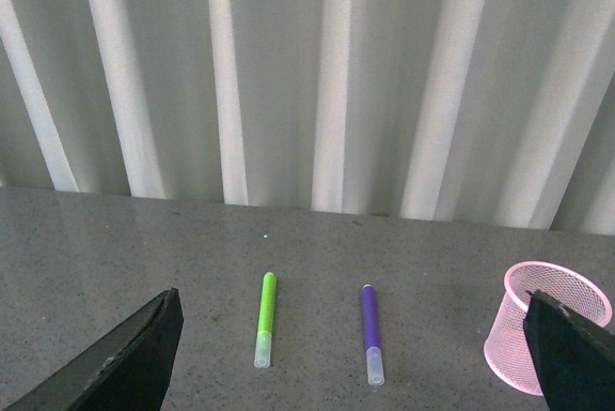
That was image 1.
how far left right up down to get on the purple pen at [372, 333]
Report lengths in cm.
5.9 centimeters to the right; 26.8 centimeters down
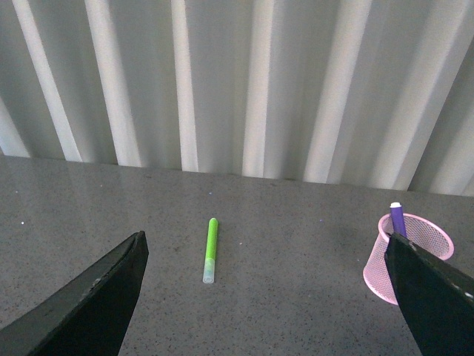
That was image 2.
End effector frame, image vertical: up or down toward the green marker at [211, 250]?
down
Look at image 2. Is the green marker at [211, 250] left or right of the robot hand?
left
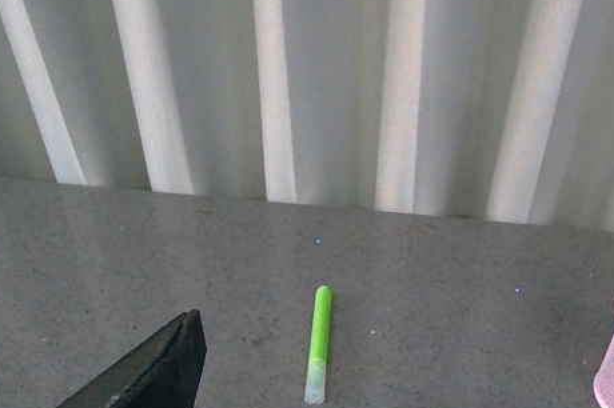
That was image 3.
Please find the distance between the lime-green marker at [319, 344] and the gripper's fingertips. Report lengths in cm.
around 38.1 centimeters
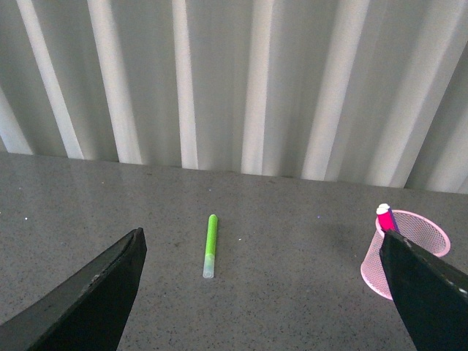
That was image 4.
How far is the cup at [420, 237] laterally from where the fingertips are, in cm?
25.8 centimeters to the right
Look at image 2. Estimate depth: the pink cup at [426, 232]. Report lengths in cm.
around 41.1 centimeters
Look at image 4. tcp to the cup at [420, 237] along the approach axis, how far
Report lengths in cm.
around 23.9 centimeters
